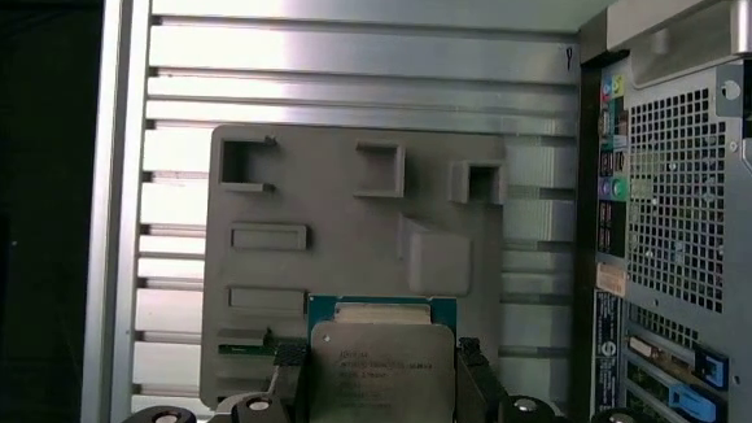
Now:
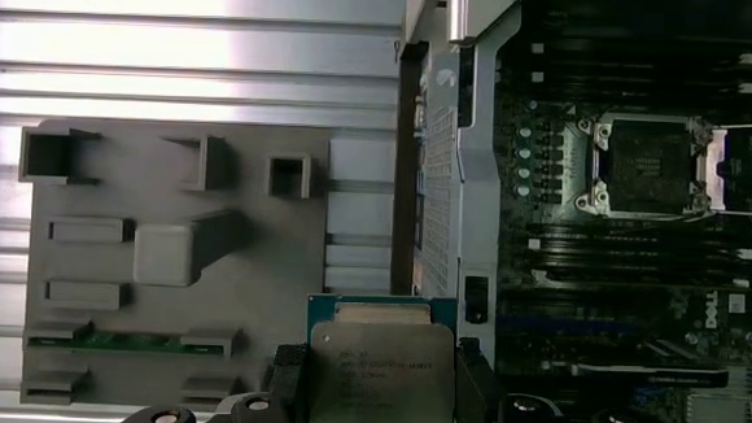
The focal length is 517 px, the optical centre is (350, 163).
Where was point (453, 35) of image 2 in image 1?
[741, 47]
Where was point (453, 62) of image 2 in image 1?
[733, 74]
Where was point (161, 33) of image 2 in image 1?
[334, 38]
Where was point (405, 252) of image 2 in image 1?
[585, 257]
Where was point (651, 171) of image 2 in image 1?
out of view
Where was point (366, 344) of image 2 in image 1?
moved
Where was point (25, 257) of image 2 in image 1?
[200, 264]
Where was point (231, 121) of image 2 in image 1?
[408, 127]
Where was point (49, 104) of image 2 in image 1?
[224, 110]
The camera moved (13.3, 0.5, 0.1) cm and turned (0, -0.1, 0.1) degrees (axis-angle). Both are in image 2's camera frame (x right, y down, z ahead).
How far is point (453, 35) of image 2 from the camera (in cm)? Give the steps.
Same point in image 1: (741, 47)
Lens distortion: small
Corrected for the turn = (741, 47) rotated by (0, 0.1, -0.1) degrees = (742, 46)
Disparity in x = 742 − 453 = 289 px
Pixels from centre = 742 − 350 = 392 px
Depth = (focal length × move right − pixels from centre × move ahead) / disparity = (517 × 13.3 − 392 × 0.1) / 289 = (6876.1 − 39.2) / 289 = 6836.9 / 289 = 23.7 cm
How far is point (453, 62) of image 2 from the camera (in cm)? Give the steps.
Same point in image 1: (733, 74)
Lens distortion: small
Corrected for the turn = (733, 74) rotated by (0, 0.1, -0.1) degrees = (734, 73)
Disparity in x = 734 − 453 = 281 px
Pixels from centre = 734 − 350 = 384 px
Depth = (focal length × move right − pixels from centre × move ahead) / disparity = (517 × 13.3 − 384 × 0.1) / 281 = (6876.1 − 38.4) / 281 = 6837.7 / 281 = 24.3 cm
